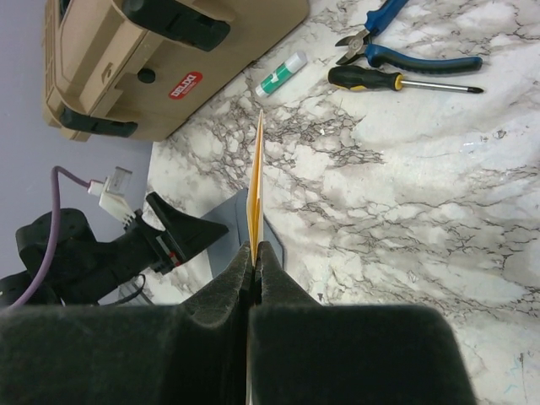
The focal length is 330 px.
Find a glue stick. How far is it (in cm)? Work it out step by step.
Position in the image: (297, 61)
Opposite edges: (257, 95), (305, 54)
Apparent size = √((305 − 257)² + (95 − 54)²) = 63 px
True size ≈ 8.4 cm
Depth = focal length × true size / apparent size = 330 × 8.4 / 63 = 44.0 cm
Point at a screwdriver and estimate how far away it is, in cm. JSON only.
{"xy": [353, 78], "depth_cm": 34.9}
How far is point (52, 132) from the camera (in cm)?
64.7
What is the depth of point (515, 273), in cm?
26.0
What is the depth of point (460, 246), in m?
0.29
